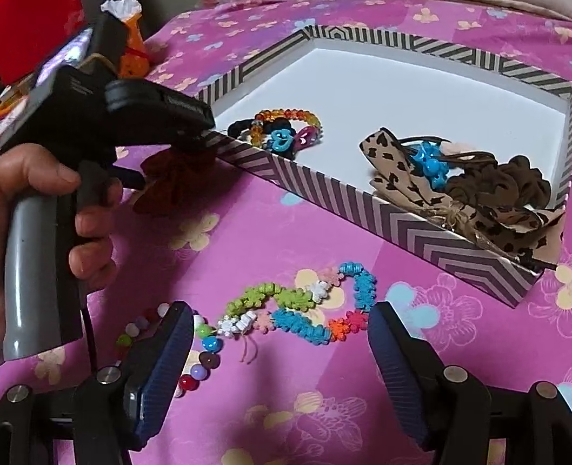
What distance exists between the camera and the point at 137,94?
0.510 ft

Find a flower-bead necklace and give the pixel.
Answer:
[305, 305]

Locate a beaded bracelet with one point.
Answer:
(284,129)

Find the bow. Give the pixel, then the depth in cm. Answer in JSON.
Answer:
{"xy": [175, 180], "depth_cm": 26.6}

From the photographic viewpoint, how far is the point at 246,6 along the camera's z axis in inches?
27.19

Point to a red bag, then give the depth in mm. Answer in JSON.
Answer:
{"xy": [30, 13], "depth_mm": 320}

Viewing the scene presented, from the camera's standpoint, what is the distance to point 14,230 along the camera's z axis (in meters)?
0.118

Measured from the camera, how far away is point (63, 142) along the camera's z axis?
14.3cm

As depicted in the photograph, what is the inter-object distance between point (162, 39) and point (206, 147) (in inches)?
21.32

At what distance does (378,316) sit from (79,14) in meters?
0.666

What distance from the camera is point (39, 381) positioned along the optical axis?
190 mm

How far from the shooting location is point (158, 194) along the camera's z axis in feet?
0.870

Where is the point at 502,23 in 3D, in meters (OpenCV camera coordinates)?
(0.337, -0.316, 0.356)

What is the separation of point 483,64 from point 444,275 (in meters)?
0.233

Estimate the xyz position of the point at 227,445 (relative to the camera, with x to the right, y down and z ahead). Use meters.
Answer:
(-0.029, 0.110, 0.145)

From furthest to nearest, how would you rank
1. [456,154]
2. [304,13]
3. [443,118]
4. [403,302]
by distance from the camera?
[304,13], [443,118], [456,154], [403,302]

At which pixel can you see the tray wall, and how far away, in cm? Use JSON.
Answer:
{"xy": [381, 213], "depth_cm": 17.7}

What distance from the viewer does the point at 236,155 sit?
0.257 m

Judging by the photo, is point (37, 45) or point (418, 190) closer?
point (418, 190)

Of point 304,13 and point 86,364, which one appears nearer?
point 86,364

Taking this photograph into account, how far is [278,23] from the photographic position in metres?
0.538

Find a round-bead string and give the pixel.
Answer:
[197,353]

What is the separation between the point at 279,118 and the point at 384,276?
0.171 metres
